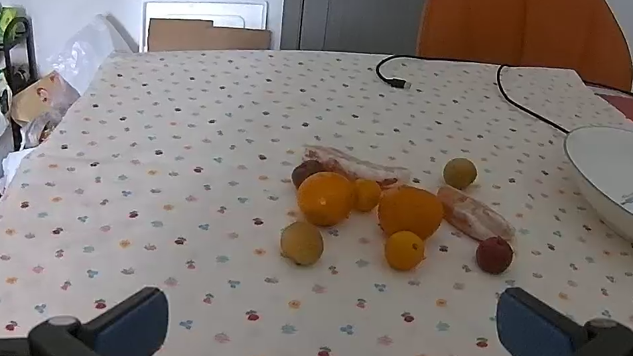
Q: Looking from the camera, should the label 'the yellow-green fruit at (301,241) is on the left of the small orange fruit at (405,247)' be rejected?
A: No.
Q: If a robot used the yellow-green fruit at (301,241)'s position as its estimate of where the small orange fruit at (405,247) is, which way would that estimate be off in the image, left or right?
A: Left.
